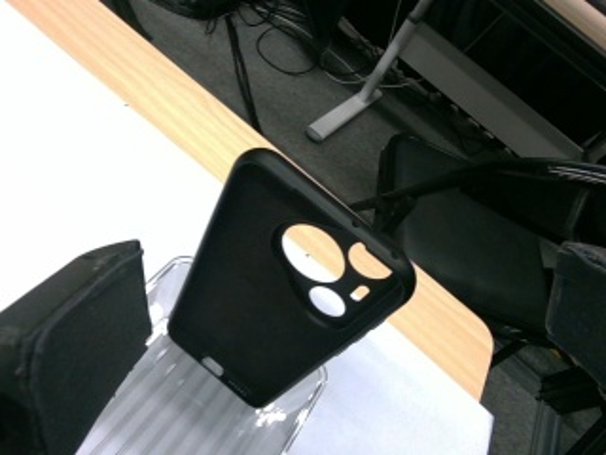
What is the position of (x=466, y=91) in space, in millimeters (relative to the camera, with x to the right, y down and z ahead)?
(592, -489, 1469)

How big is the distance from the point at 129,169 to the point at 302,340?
0.208 metres

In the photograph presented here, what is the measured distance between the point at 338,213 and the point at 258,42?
1686mm

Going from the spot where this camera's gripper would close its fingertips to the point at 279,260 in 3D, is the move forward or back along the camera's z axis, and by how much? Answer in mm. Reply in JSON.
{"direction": "forward", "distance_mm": 59}

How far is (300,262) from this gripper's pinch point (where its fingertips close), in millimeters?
225

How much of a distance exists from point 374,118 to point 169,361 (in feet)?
5.164

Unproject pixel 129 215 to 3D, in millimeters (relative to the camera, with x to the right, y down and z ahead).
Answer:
(-126, -9, 300)

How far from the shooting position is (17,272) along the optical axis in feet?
0.822

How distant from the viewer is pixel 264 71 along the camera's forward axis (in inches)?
61.50

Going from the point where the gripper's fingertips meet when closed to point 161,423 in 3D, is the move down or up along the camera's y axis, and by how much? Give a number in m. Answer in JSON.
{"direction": "down", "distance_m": 0.104}

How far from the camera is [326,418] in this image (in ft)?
0.914

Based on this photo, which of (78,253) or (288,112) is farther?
(288,112)

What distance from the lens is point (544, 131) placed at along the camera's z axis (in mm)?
1411

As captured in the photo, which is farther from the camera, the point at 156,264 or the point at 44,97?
the point at 44,97

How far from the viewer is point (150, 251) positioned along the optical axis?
29.1cm

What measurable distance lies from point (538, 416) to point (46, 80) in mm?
1452

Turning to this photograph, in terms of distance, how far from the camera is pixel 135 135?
1.117 feet

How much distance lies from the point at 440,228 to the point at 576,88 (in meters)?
1.182

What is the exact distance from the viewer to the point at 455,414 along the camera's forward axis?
0.321m

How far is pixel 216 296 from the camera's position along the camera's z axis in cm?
20.4

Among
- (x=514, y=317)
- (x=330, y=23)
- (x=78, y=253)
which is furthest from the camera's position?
(x=330, y=23)

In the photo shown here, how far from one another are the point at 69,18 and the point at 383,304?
0.435m

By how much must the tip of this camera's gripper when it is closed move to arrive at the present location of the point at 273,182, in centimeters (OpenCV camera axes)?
(-2.1, -2.4, 3.2)

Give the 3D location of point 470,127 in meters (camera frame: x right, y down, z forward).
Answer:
(0.786, -0.466, 1.906)

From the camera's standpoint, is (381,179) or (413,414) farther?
(381,179)

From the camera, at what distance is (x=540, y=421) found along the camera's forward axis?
121.1 centimetres

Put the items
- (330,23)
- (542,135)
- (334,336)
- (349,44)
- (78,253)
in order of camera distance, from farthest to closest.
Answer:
(349,44) → (330,23) → (542,135) → (78,253) → (334,336)
